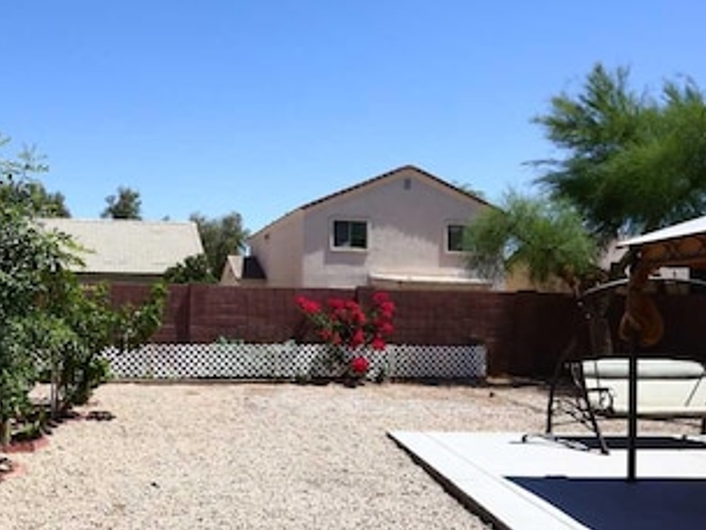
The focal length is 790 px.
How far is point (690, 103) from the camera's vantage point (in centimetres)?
1760

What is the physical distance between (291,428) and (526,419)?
343cm

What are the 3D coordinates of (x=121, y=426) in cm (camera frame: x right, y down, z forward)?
(-290, 203, 951)

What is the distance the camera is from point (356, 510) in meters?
6.04

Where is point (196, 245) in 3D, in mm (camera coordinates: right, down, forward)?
(-6607, -821, 32672)

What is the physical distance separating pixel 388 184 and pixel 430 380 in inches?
484

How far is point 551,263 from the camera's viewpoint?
1775 cm

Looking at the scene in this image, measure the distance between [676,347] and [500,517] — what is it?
12.5 meters

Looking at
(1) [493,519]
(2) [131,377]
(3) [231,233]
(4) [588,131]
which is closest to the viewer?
(1) [493,519]

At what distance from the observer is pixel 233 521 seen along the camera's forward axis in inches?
217

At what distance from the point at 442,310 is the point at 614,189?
165 inches

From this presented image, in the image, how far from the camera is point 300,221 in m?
27.1

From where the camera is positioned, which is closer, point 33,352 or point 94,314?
point 33,352

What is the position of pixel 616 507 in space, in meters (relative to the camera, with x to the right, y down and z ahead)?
(1.90, 1.80, 6.13)

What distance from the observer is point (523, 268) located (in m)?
19.0

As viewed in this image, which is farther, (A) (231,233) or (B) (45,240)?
(A) (231,233)

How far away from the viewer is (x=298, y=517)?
575 centimetres

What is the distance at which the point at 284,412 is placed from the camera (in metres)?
11.3

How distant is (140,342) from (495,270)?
9.58 meters

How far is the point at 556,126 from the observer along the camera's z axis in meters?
19.0

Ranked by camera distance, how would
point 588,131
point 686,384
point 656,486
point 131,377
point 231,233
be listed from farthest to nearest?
1. point 231,233
2. point 588,131
3. point 131,377
4. point 686,384
5. point 656,486

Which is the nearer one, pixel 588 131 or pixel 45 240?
pixel 45 240

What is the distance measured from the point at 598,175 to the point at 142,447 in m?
12.8
